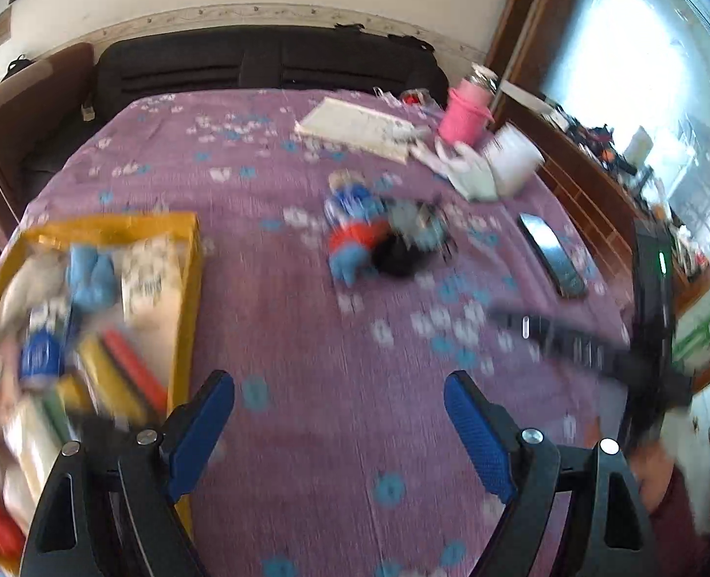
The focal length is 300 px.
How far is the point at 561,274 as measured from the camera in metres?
0.37

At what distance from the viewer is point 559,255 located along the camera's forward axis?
1.312ft

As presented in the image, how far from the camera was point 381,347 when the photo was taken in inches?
9.70

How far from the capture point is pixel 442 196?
0.41m

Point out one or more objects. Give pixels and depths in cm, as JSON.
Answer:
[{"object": "dark sofa", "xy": [268, 70], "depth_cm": 108.8}, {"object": "purple flowered tablecloth", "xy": [292, 305], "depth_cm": 25.0}, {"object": "black motor", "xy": [407, 248], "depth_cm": 26.3}, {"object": "yellow box", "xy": [185, 275], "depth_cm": 19.3}]

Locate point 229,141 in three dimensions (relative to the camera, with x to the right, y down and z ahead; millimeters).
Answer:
(-189, -225, 392)

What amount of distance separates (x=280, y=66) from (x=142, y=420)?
1.49m

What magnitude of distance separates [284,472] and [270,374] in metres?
0.07

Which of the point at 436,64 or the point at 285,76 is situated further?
the point at 436,64

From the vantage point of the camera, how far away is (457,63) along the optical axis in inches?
54.40

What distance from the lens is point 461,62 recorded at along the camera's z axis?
1.38 metres

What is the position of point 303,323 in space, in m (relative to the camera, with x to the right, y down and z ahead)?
(-0.042, 0.028, 0.242)

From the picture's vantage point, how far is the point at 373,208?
27.0cm

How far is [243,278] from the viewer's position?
25.4 cm

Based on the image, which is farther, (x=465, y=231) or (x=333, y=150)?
(x=333, y=150)

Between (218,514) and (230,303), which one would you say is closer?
(218,514)

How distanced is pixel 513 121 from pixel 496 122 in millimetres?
143

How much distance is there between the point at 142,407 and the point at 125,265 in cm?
12.4
